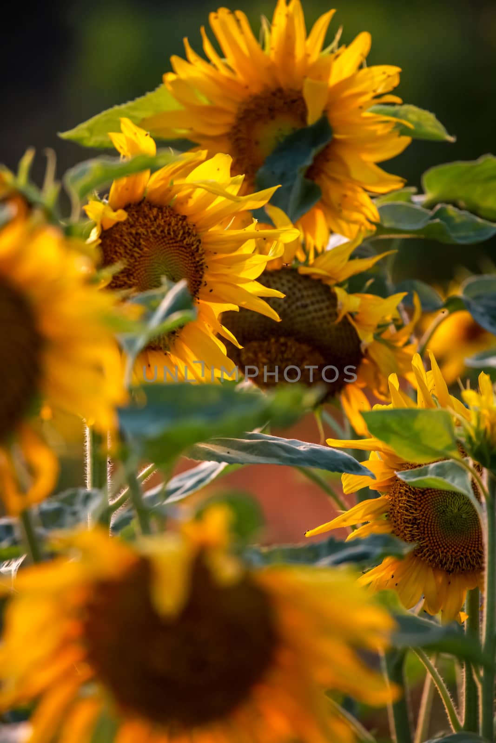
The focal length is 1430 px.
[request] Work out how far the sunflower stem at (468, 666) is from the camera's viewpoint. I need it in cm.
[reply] I'd say 124.7 cm.
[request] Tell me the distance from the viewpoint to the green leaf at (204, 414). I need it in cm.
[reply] Somewhere near 84.6 cm.
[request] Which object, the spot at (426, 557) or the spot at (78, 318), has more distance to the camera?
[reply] The spot at (426, 557), I'd say.
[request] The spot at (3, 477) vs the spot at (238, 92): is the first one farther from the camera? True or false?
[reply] False.
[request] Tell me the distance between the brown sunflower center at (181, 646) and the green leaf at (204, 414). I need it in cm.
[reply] approx 15.7 cm
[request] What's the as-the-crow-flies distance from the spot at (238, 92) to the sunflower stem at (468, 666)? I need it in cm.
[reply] I'd say 73.3 cm.
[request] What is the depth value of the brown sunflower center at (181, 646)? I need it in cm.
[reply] Roughly 89.8 cm from the viewpoint.
